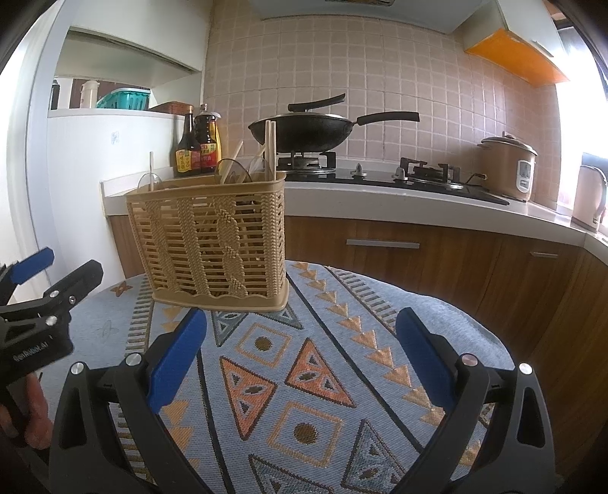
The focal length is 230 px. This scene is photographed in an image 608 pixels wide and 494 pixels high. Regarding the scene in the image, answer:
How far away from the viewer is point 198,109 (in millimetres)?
871

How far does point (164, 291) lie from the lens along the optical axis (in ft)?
0.86

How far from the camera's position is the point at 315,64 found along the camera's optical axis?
0.77 metres

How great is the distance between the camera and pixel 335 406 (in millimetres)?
154

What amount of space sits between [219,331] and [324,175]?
0.47 m

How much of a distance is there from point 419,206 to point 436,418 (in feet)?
1.14

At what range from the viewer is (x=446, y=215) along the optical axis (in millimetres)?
381

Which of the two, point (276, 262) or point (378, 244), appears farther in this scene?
point (378, 244)

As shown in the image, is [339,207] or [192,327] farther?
[339,207]

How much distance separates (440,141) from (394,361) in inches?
39.41

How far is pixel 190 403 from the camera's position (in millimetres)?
146

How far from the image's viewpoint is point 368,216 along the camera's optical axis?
0.40 metres

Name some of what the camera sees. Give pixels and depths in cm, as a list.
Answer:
- black wok (304, 131): 55.1 cm

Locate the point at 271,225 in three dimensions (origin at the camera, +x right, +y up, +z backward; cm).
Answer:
(-3.0, 2.1, -22.1)

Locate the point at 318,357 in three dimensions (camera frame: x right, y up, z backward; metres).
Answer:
(0.014, -0.103, -0.203)

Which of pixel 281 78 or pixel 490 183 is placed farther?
pixel 281 78

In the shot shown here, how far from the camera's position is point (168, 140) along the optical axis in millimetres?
710

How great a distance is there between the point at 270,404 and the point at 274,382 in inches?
0.94
